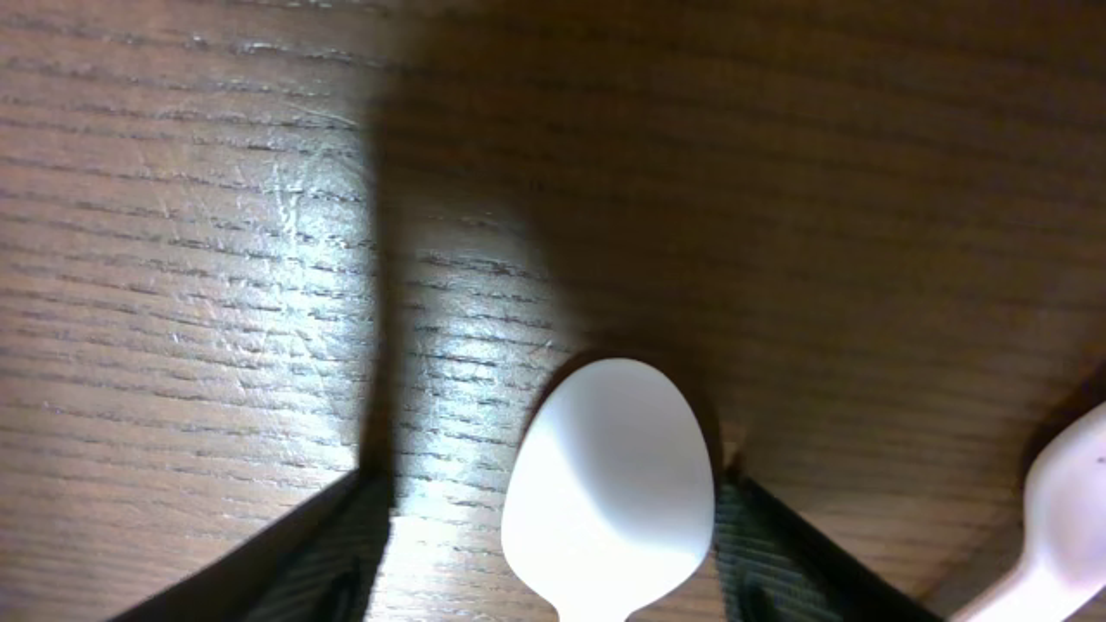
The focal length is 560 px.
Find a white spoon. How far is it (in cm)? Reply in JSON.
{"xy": [609, 508], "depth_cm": 8.0}
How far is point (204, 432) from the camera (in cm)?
9.1
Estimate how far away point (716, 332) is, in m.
0.079
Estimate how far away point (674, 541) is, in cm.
8.3
